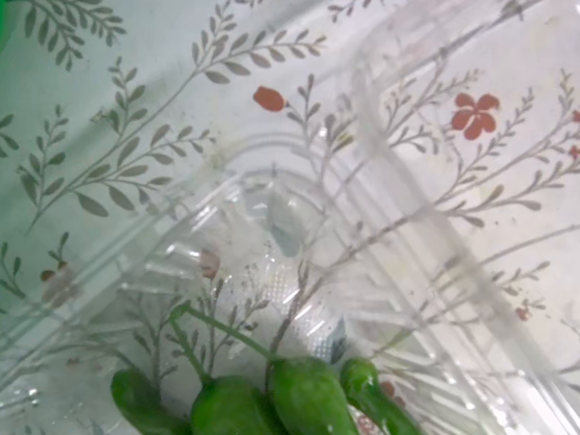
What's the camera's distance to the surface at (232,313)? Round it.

Close to 13 centimeters.

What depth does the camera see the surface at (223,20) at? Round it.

Maybe 14 centimeters.

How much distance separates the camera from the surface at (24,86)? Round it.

Estimated at 14 centimeters.

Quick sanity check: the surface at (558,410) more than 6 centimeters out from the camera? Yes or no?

yes

